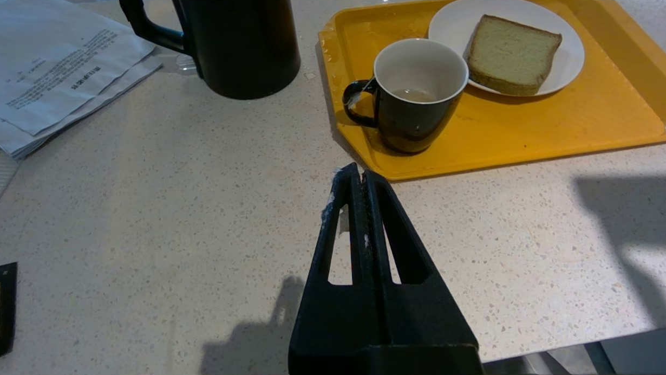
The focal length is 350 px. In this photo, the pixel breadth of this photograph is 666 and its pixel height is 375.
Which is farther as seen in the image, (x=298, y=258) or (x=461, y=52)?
(x=461, y=52)

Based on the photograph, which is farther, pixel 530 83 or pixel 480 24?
pixel 480 24

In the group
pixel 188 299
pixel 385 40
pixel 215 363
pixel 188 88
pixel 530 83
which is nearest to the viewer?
pixel 215 363

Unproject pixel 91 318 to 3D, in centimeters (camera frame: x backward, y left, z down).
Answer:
(-31.4, 22.1, 12.0)

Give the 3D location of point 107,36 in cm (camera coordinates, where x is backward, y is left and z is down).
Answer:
(-50.9, 33.0, -22.1)

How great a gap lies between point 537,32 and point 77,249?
0.61m

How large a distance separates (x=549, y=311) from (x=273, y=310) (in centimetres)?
25.2

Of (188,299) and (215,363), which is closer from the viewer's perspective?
(215,363)

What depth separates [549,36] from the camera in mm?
475

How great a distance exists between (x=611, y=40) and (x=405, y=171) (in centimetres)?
36.9

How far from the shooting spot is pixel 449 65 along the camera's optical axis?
35.8cm

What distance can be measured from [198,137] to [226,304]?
8.02 inches

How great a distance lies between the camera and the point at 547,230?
0.36 metres

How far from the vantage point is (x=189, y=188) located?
38.4cm

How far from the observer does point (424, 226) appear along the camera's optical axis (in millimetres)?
362

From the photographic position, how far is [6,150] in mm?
393

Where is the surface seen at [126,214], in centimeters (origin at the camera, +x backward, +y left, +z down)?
(-36.9, 21.9, 2.9)

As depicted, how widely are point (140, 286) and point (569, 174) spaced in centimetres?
46.9

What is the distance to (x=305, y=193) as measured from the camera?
1.252ft

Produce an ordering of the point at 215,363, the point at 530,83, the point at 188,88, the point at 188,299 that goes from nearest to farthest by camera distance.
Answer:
the point at 215,363
the point at 188,299
the point at 530,83
the point at 188,88

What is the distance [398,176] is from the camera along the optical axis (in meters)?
0.38

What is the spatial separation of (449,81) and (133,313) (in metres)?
0.38

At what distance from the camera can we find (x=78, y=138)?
0.42 meters
